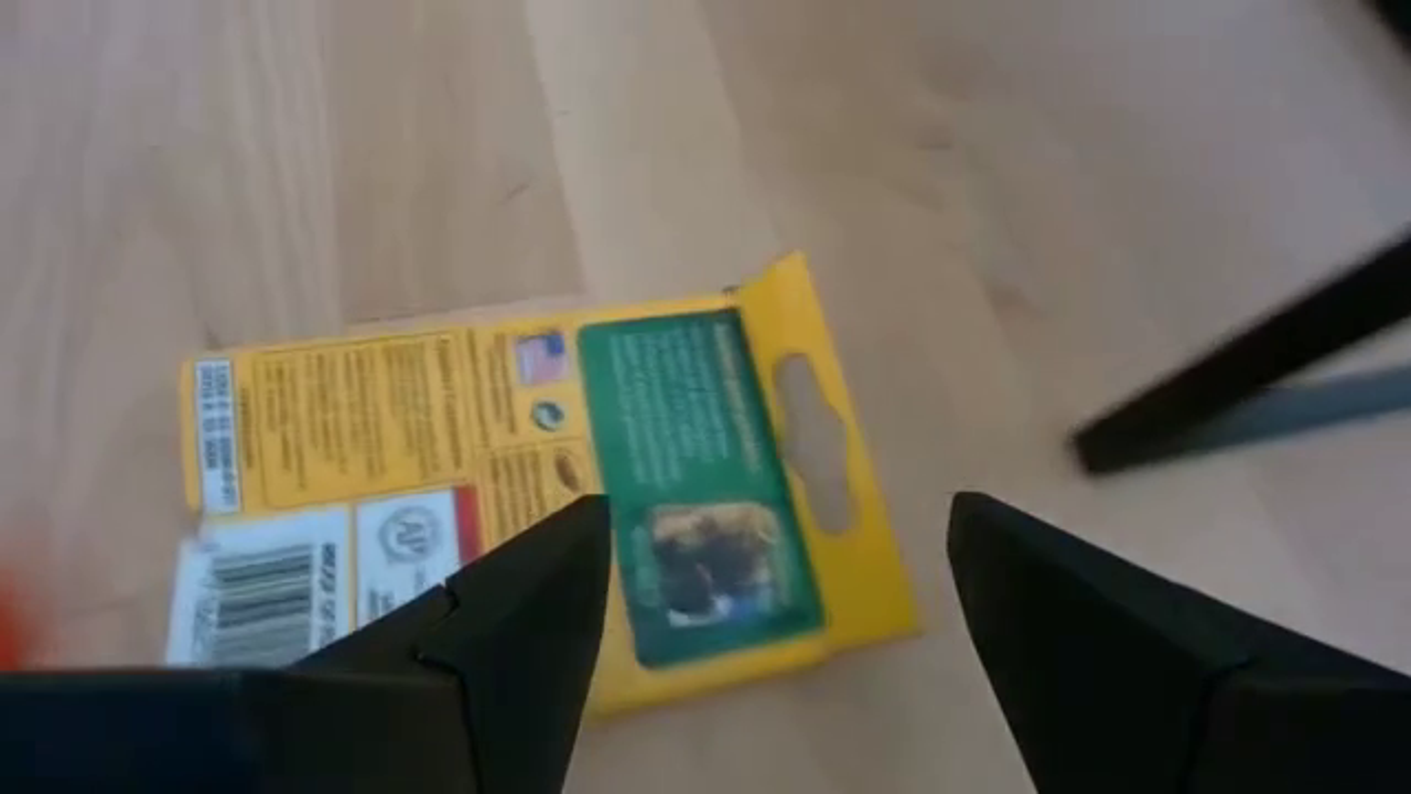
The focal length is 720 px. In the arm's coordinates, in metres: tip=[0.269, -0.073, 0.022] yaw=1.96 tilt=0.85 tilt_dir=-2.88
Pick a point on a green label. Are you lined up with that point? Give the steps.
Green label: pixel (713, 559)
Where the gripper would land, going straight down: (753, 561)
Gap right in the image ≈ -0.008 m
Gap up in the image ≈ 0.000 m
Image right, in the arm's axes = (cos(yaw), sin(yaw)) = (cos(1.96), sin(1.96)) = (-0.379, 0.925)
Image up, in the arm's axes = (-sin(yaw), cos(yaw)) = (-0.925, -0.379)
Move = gap right × image right + gap up × image up = -0.008 × (-0.379, 0.925) + 0.000 × (-0.925, -0.379) = (0.003, -0.007) m
Target = tip + move = (0.269, -0.073) + (0.003, -0.007) = (0.272, -0.080) m
Length of the move = √(0.003² + (-0.007)²) = 0.008 m
Lined up (within 0.02 m)? 0.008 < 0.02, so yes
